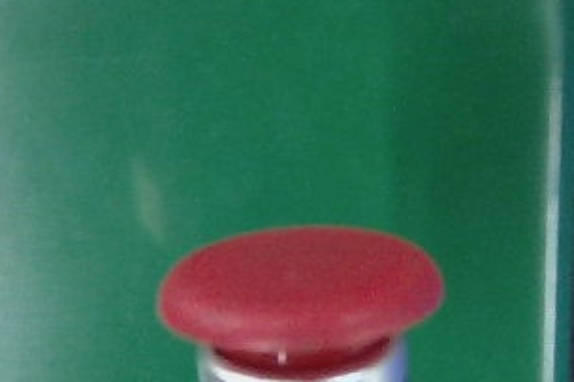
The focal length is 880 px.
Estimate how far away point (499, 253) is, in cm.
24.9
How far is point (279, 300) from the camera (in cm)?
14.1
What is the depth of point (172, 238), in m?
0.246
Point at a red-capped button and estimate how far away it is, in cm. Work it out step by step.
Position in the image: (303, 298)
Opposite edges: (159, 311), (443, 286)
Apparent span = √((443 - 159)² + (311 - 286)²) = 285 px
Physical span ≈ 4.9 cm
Distance from the camera = focal length · physical span / apparent span = 880 · 4.9 / 285 = 15.1 cm
